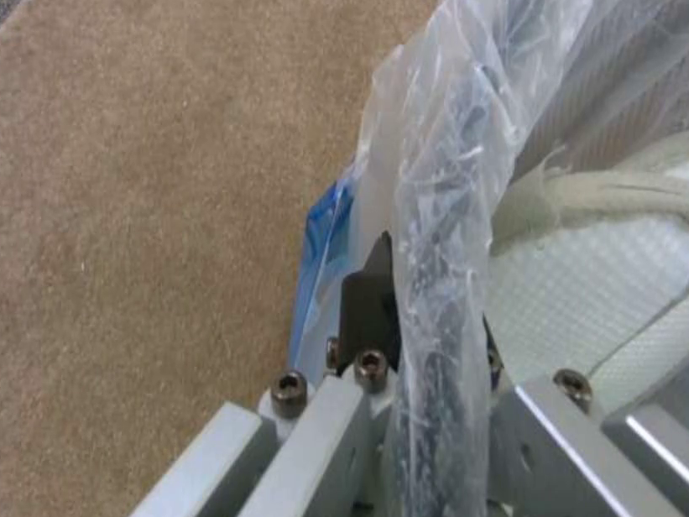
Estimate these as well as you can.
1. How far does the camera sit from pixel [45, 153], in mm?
364mm
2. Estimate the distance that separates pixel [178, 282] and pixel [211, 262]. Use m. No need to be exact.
0.03m
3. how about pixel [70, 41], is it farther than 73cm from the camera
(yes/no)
No
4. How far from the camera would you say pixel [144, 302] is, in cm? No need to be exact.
36cm
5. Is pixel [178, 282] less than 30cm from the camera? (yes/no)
No
